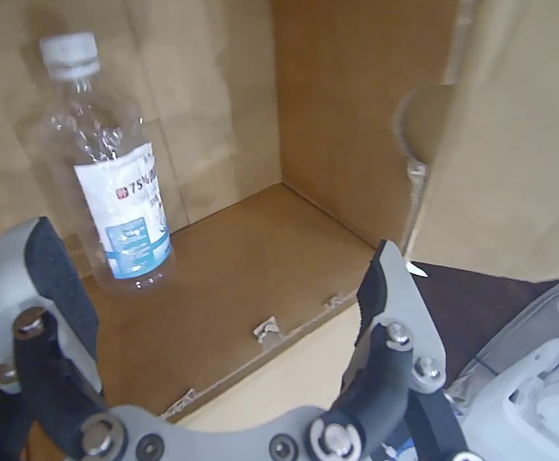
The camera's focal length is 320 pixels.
### Estimate depth: the point at <358, 40>. Report lengths in cm. Answer in a sentence.
The photo places the point at <358, 40> at a depth of 20.1 centimeters.

### Say whether the bottle at <108, 172> is located less than 30 centimeters from the camera that shot this. Return a boolean.
True

### What distance is the box at <350, 50> from the camera at in cm? Answer in a sentence.
The camera is separated from the box at <350, 50> by 20.9 centimeters.

### Camera-to-point at <141, 171> range in cm? Answer in a sentence.
The point at <141, 171> appears at a camera distance of 18.5 centimeters.

### How far is the point at <358, 40> away from the box at <350, 50> in cm? Answer in a sentence.
distance from the point at <358, 40> to the box at <350, 50> is roughly 0.8 centimeters

### What's the camera's distance to the point at <120, 269> in cm? Answer in a sentence.
Along the camera's viewing axis, the point at <120, 269> is 22.3 centimeters out.

### camera to the point at <245, 385> distance pls
Report lengths in cm. Answer in a sentence.
The camera sees the point at <245, 385> at a depth of 21.0 centimeters.

### What's the camera depth reading for the point at <262, 363> in cm? Answer in a sentence.
From the lens, the point at <262, 363> is about 21.5 centimeters away.

